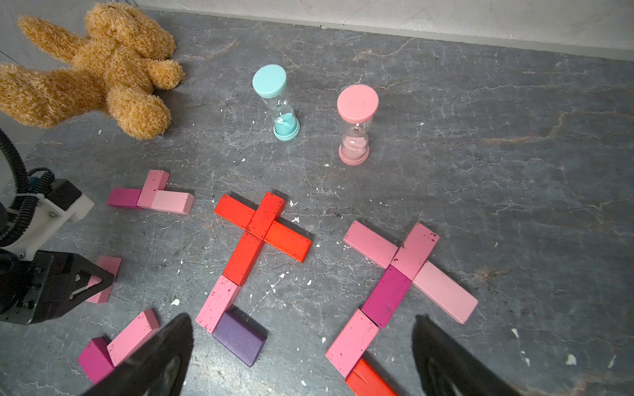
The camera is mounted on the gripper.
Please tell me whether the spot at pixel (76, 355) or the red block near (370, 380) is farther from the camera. The spot at pixel (76, 355).
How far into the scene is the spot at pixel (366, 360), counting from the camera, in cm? About 24.6 cm.
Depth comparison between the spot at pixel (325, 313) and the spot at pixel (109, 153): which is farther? The spot at pixel (109, 153).
